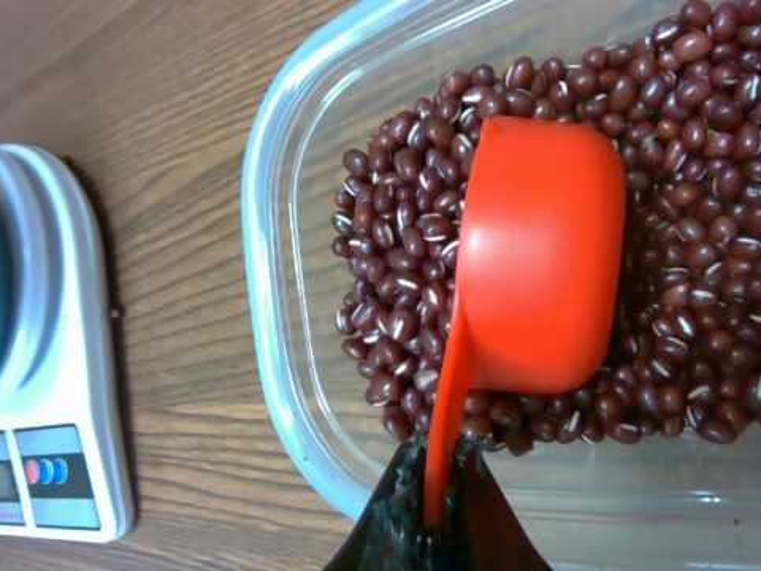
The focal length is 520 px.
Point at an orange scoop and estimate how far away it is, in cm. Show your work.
Location: (541, 240)
Opposite edges: (452, 318), (607, 341)
Span in pixels = sqrt((607 - 452)^2 + (341 - 318)^2) = 157 px
Actual span ≈ 3.0 cm
Distance from the camera = focal length * actual span / span in pixels = 520 * 3.0 / 157 = 9.9 cm
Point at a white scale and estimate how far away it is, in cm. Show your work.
Location: (34, 435)
Opposite edges: (2, 146), (47, 539)
Span in pixels = sqrt((47 - 2)^2 + (539 - 146)^2) = 396 px
Actual span ≈ 21.0 cm
Distance from the camera = focal length * actual span / span in pixels = 520 * 21.0 / 396 = 27.6 cm
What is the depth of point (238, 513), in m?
0.230
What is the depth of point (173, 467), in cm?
25.1
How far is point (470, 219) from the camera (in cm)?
9.4
